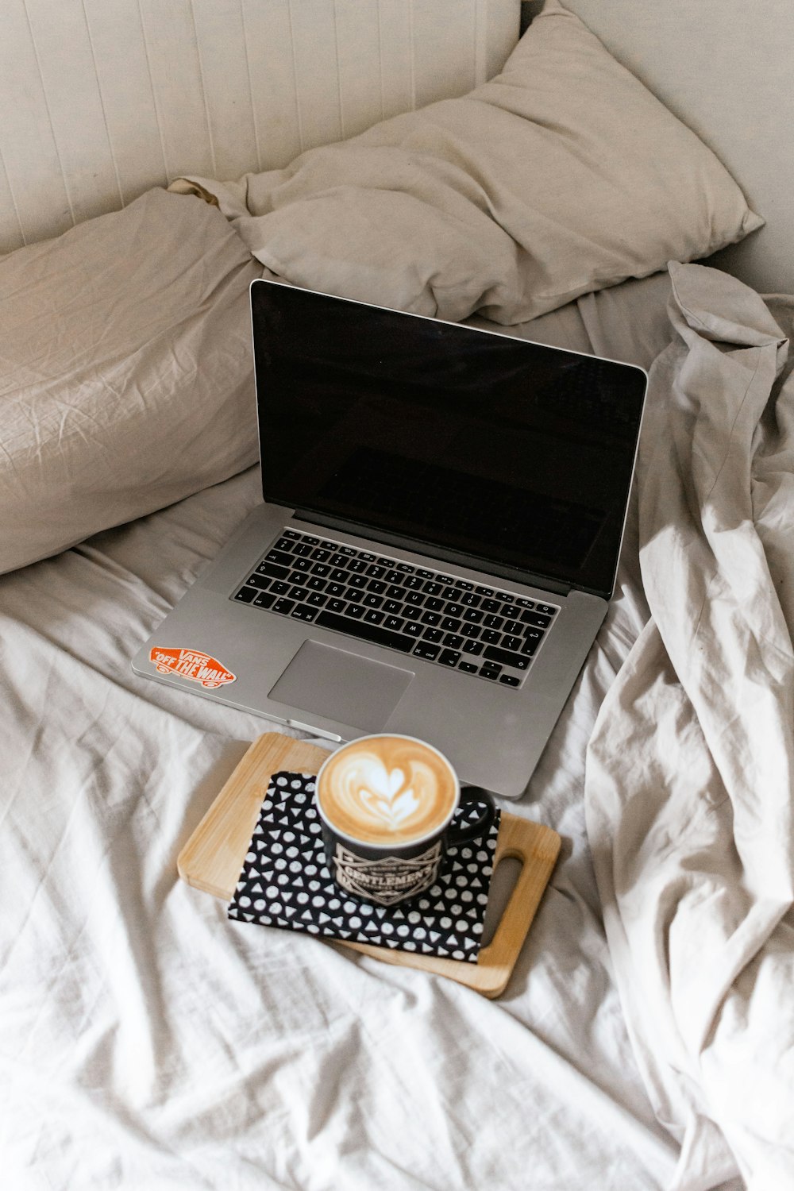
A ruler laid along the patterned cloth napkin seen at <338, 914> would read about 0.18 m.
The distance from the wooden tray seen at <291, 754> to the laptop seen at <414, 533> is 0.28 m.
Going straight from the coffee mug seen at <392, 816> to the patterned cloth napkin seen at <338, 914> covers 0.10 m.
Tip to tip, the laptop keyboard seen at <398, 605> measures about 0.26 m.
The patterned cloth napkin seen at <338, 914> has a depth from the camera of 1.15 m.
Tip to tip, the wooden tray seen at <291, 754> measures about 0.26 m.
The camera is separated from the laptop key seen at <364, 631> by 1.37 m.
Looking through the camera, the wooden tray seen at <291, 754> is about 1.26 m away.
